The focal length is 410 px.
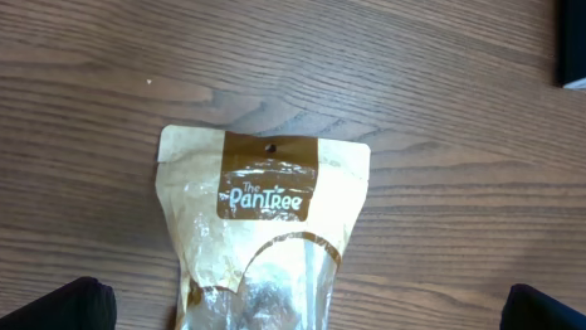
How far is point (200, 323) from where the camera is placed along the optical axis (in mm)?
281

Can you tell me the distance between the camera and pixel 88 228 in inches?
11.44

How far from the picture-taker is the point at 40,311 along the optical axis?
76 mm

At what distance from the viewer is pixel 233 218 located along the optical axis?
284 mm

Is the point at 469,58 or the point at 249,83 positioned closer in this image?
the point at 249,83

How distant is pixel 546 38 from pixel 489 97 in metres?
0.076

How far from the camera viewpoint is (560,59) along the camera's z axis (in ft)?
1.150

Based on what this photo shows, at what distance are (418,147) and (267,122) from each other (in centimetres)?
12.6

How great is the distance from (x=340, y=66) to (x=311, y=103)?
0.037 m

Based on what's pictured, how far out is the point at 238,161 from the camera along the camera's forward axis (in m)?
0.285

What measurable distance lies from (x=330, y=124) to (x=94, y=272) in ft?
0.664

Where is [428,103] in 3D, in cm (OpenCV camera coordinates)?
(11.1, -5.0, 33.1)

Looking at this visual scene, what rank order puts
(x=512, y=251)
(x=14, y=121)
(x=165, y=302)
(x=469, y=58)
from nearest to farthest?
(x=14, y=121) < (x=165, y=302) < (x=469, y=58) < (x=512, y=251)

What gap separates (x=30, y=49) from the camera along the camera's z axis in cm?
27.2

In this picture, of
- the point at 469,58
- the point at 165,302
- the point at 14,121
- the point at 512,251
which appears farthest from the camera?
the point at 512,251

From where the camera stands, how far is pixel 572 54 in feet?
1.083

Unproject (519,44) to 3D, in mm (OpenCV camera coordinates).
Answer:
(195, -103, 342)

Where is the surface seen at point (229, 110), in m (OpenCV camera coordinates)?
(-0.046, -0.040, 0.301)

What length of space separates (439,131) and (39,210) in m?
0.305

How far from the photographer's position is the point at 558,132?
35.8 centimetres

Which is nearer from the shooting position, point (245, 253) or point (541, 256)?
point (245, 253)

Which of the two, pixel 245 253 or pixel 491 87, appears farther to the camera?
pixel 491 87

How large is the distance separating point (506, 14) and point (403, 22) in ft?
0.314
